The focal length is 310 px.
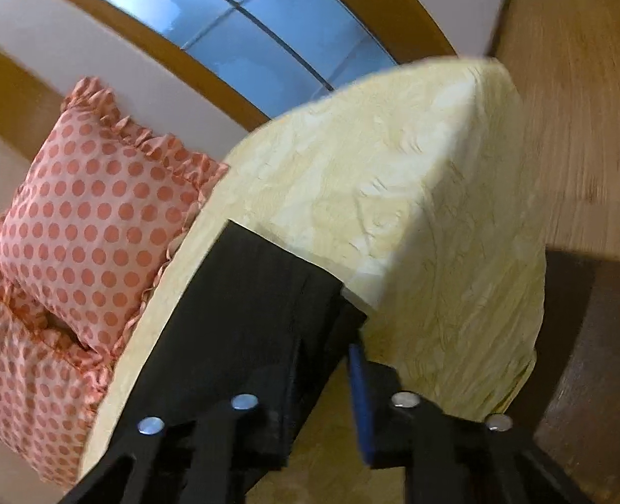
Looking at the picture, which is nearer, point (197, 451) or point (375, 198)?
point (197, 451)

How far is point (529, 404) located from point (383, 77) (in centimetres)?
38.9

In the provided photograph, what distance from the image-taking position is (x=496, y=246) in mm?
180

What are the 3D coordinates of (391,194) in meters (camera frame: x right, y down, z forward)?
(0.042, -0.030, 0.156)

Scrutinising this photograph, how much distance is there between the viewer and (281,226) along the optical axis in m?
0.227

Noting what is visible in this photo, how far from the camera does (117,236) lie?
1.465ft

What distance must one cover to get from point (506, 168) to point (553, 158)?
1.005 metres

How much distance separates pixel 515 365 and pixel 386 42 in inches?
58.01

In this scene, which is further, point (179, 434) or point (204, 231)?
point (204, 231)

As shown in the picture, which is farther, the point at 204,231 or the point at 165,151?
the point at 165,151

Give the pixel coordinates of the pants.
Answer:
(249, 319)

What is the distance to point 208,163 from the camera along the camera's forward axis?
1.828ft

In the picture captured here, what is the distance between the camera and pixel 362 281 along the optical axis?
140 millimetres

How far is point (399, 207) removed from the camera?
0.147m

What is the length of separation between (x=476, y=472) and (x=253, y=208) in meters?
0.273

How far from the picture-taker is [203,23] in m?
0.866

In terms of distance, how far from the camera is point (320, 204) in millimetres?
201

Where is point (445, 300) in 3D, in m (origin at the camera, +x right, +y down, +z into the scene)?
(0.073, 0.026, 0.155)
